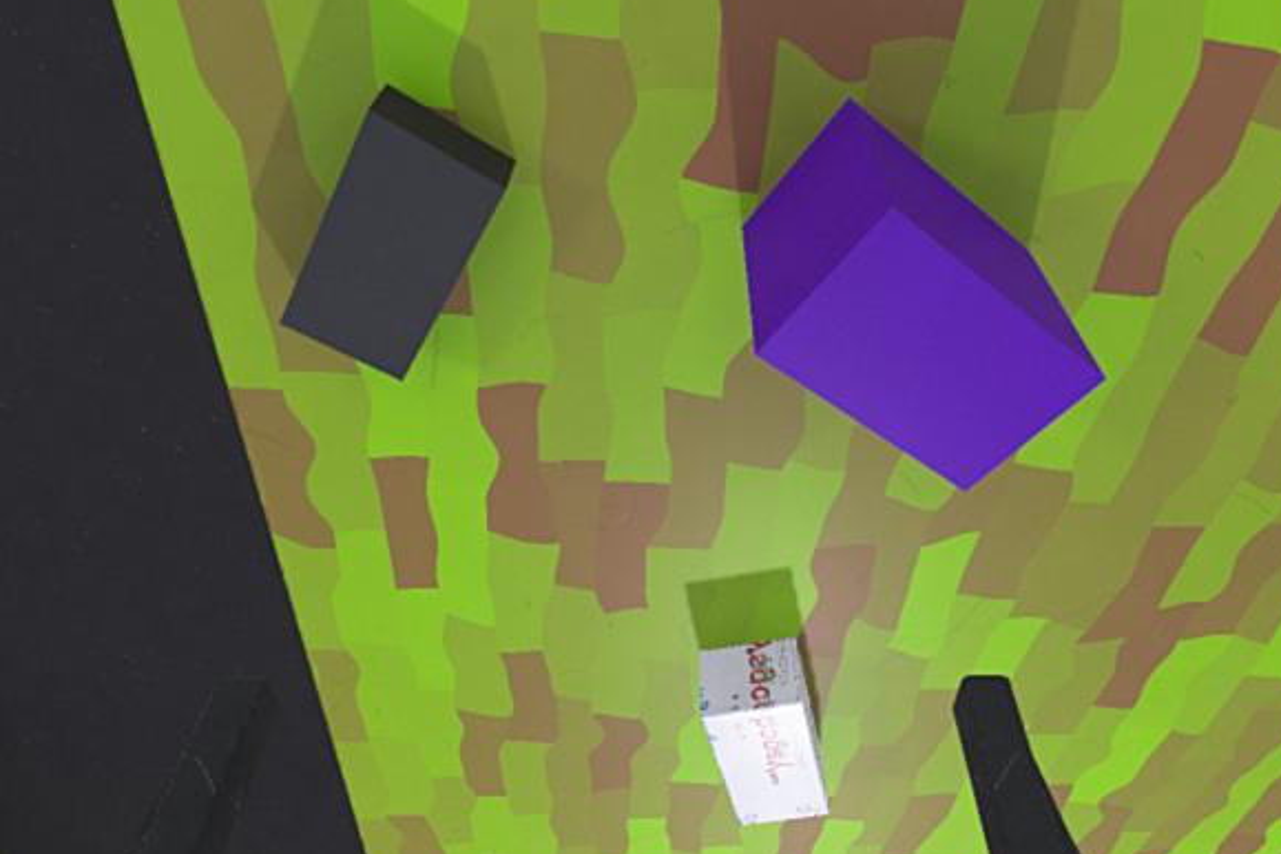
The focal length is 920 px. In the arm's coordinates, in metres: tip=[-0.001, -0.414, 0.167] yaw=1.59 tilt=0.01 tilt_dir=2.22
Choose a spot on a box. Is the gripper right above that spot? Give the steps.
Box: at (762, 731)
Where the gripper would land: (648, 212)
Error right in the image ≈ 0.036 m
Error up in the image ≈ -0.188 m
Image right, in the arm's axes = (cos(yaw), sin(yaw)) = (cos(1.59), sin(1.59)) = (-0.019, 1.000)
Image up, in the arm's axes = (-sin(yaw), cos(yaw)) = (-1.000, -0.019)
Move = error right × image right + error up × image up = 0.036 × (-0.019, 1.000) + (-0.188) × (-1.000, -0.019) = (0.187, 0.040) m
Target = tip + move = (-0.001, -0.414) + (0.187, 0.040) = (0.186, -0.374) m
Distance to move = √(0.187² + 0.040²) = 0.191 m
Lined up (within 0.02 m)? 0.191 ≥ 0.02, so no
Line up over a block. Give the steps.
Block: at (908, 304)
Where the gripper would land: (648, 212)
Error right in the image ≈ 0.055 m
Error up in the image ≈ 0.008 m (measured parallel to the ground, though from here the point appears below the landing spot)
Image right, in the arm's axes = (cos(yaw), sin(yaw)) = (cos(1.59), sin(1.59)) = (-0.019, 1.000)
Image up, in the arm's axes = (-sin(yaw), cos(yaw)) = (-1.000, -0.019)
Move = error right × image right + error up × image up = 0.055 × (-0.019, 1.000) + 0.008 × (-1.000, -0.019) = (-0.009, 0.055) m
Target = tip + move = (-0.001, -0.414) + (-0.009, 0.055) = (-0.010, -0.359) m
Distance to move = √((-0.009)² + 0.055²) = 0.056 m
Lined up to begin with (within 0.02 m)? 0.056 ≥ 0.02, so no
